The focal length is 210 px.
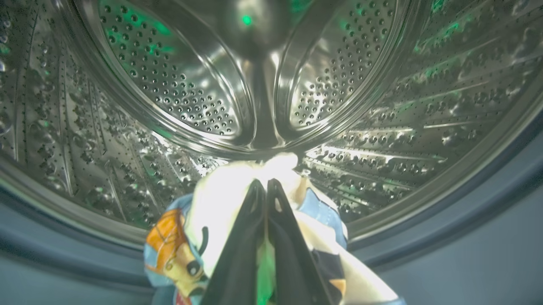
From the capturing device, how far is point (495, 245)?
11.2 cm

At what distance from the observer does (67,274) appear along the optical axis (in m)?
0.11

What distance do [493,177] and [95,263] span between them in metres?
0.26

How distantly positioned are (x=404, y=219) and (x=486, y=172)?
6.3 centimetres

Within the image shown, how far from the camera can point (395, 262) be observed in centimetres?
14.9

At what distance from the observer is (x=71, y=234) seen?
0.12 meters

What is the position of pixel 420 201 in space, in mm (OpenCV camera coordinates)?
(119, 42, 164)

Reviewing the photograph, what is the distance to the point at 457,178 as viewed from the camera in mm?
147

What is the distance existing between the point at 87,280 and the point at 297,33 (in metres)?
0.31

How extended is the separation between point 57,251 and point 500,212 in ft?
0.85

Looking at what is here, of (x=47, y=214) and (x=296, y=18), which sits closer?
(x=47, y=214)

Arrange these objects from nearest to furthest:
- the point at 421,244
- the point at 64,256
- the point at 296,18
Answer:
1. the point at 64,256
2. the point at 421,244
3. the point at 296,18

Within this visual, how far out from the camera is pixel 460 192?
5.59 inches

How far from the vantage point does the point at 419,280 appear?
0.13 metres

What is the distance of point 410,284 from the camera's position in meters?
0.13

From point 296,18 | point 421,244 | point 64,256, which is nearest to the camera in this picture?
point 64,256

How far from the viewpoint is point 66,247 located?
0.379ft

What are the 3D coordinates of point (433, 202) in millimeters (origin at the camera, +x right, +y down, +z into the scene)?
(122, 41, 154)

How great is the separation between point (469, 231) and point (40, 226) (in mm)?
256

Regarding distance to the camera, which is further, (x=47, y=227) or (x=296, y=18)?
(x=296, y=18)

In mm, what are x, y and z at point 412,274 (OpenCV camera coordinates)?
(95, 85, 137)

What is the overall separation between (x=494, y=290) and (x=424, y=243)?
0.04 metres

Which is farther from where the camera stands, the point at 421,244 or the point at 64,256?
the point at 421,244
